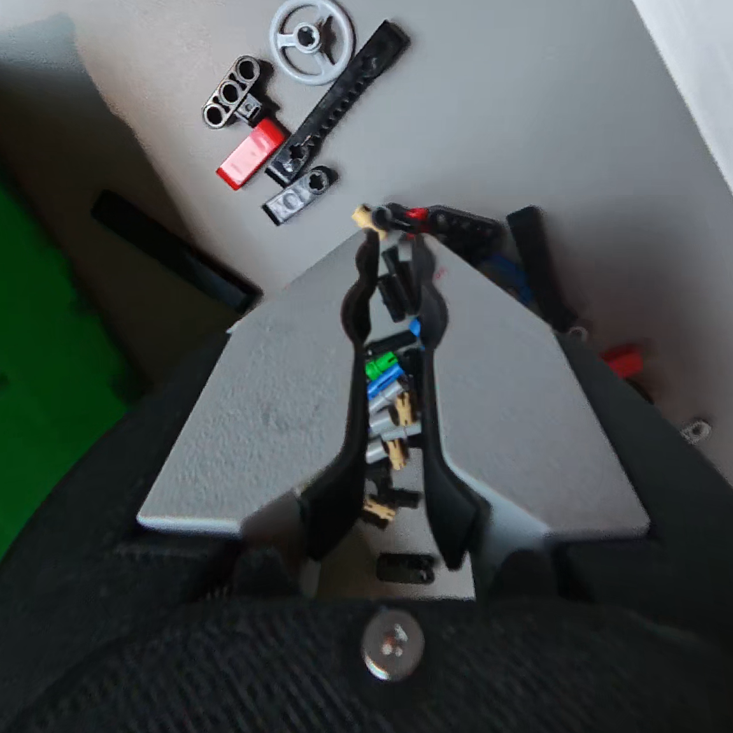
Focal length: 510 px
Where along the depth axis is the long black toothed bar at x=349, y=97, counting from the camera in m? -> 0.136
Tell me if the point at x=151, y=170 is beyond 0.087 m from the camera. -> Yes.
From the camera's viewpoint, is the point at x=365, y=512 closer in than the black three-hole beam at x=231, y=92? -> No.
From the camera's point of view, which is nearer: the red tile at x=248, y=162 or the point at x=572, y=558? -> point at x=572, y=558
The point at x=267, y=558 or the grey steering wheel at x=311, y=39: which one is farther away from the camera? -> grey steering wheel at x=311, y=39
